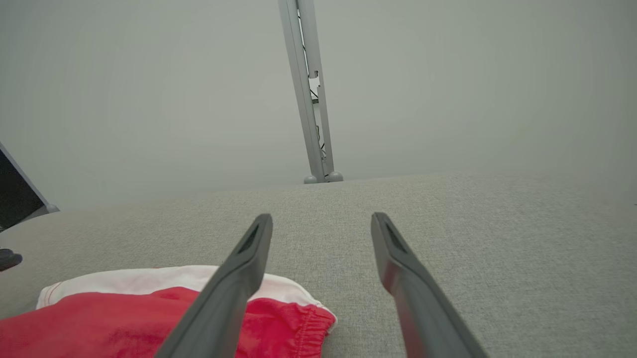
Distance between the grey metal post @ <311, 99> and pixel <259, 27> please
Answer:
18.7 centimetres.
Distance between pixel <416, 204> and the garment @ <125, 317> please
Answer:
29.5 centimetres.
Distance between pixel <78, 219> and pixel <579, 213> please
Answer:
73.0 centimetres.
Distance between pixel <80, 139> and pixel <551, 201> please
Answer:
109.3 centimetres.
